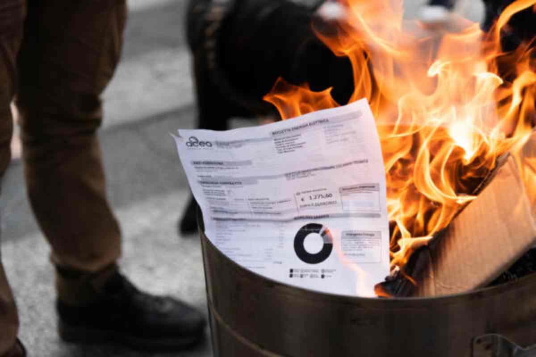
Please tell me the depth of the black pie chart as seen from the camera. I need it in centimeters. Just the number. 130
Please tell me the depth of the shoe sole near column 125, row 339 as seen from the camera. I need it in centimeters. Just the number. 187
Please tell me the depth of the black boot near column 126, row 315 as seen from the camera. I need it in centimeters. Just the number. 186
